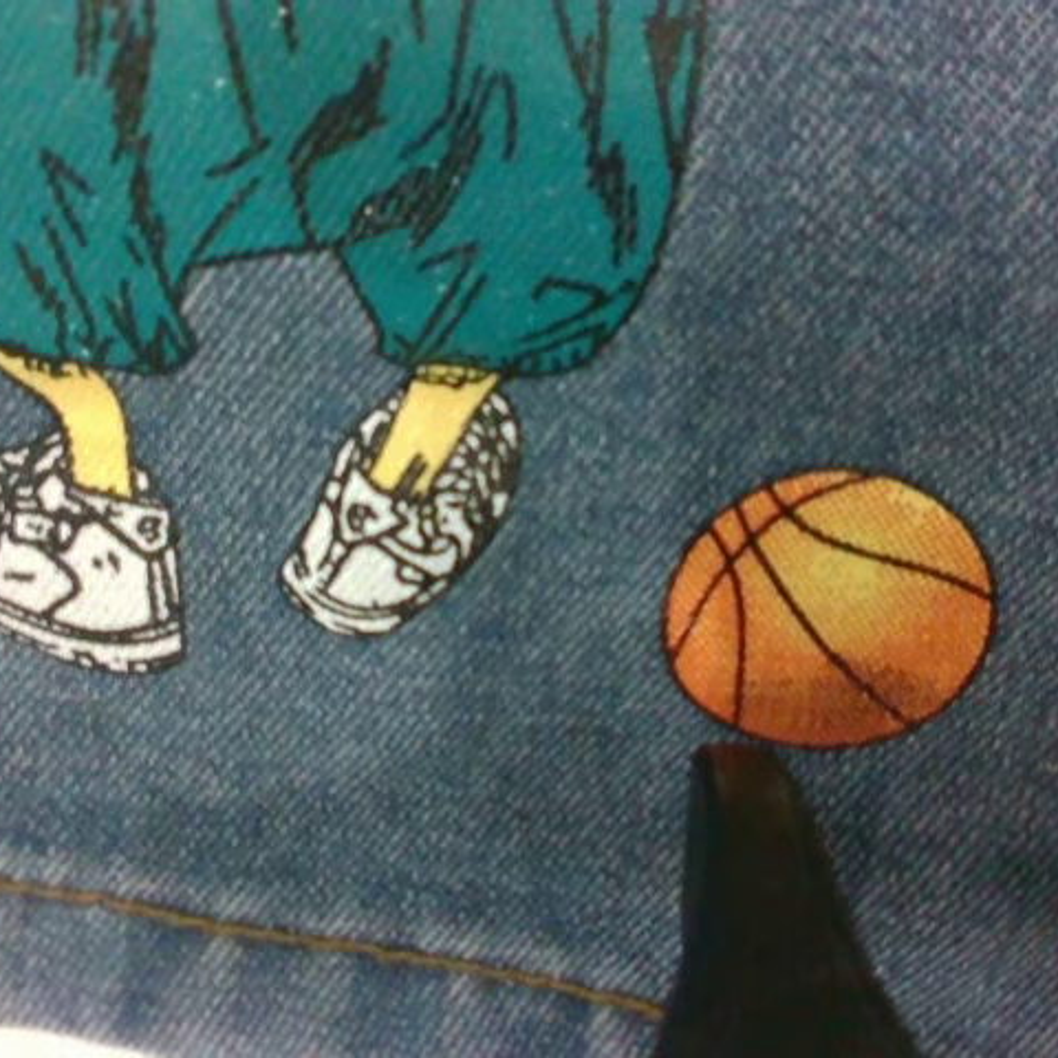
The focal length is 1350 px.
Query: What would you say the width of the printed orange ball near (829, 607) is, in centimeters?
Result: 2.8 cm, roughly.
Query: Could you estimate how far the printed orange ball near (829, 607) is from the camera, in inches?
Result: Roughly 4.7 in.
